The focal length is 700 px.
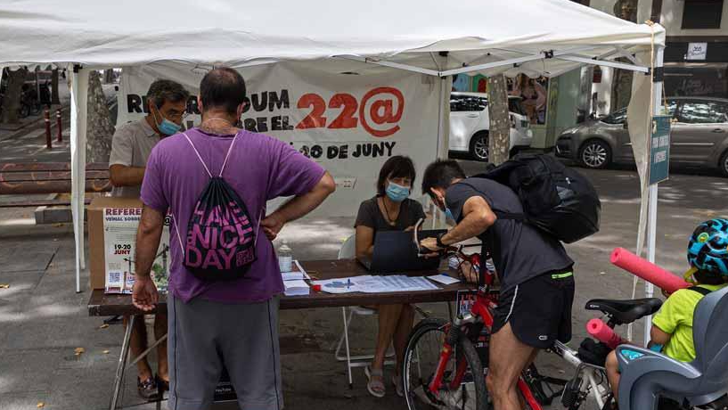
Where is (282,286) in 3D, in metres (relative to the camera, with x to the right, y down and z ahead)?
(-0.37, 0.36, 3.11)

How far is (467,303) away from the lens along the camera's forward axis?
374 cm

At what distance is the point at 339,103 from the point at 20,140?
54.5 feet

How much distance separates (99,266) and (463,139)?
44.7 feet

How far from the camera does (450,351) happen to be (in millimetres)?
3614

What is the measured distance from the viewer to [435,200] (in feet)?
11.5

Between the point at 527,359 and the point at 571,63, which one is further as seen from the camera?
the point at 571,63

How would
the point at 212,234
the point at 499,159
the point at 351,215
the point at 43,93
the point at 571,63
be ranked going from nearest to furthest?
the point at 212,234 → the point at 571,63 → the point at 351,215 → the point at 499,159 → the point at 43,93

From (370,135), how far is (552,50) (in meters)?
2.36

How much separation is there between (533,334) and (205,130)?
166 cm

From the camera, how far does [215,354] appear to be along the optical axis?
3095 mm

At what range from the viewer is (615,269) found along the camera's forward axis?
24.2 ft

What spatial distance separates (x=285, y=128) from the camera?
5990 millimetres

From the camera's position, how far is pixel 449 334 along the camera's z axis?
3567 mm

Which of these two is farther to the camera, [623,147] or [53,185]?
[623,147]

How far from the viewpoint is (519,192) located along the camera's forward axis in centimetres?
317

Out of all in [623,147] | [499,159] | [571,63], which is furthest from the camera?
[623,147]

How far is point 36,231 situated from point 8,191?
73 cm

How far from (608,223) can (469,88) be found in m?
11.1

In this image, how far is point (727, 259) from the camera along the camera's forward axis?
263 cm

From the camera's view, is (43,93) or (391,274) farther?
(43,93)

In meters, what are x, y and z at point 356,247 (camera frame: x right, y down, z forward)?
(-0.05, 0.26, 4.35)

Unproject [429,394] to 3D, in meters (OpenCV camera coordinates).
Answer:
(0.35, 1.02, 3.78)
